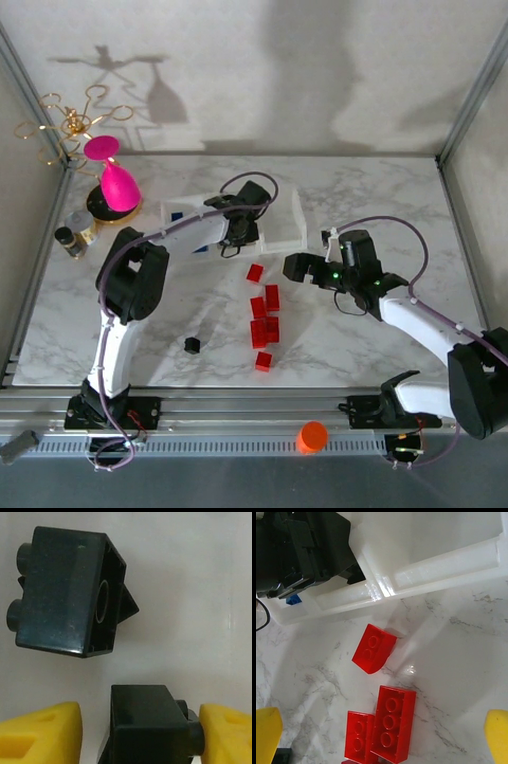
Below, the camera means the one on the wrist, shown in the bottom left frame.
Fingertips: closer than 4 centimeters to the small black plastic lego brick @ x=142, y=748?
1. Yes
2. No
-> 1.
